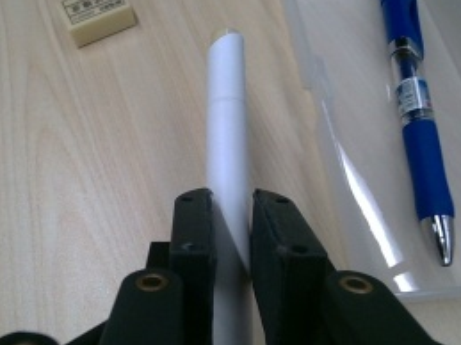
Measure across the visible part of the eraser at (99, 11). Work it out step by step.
Real span ≈ 3.0 cm
Edges: (68, 25), (126, 1)
Span in pixels = √((126 − 68)² + (25 − 1)²) = 63 px
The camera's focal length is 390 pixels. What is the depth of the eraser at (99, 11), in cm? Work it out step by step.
Depth = focal length × real span ÷ span in pixels = 390 × 3.0 ÷ 63 = 18.6 cm
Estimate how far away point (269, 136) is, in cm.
16.2
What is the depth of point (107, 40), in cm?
19.1
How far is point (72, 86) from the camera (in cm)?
18.1
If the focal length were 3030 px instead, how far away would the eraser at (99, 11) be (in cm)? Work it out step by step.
Depth = focal length × real span ÷ span in pixels = 3030 × 3.0 ÷ 63 = 144.3 cm
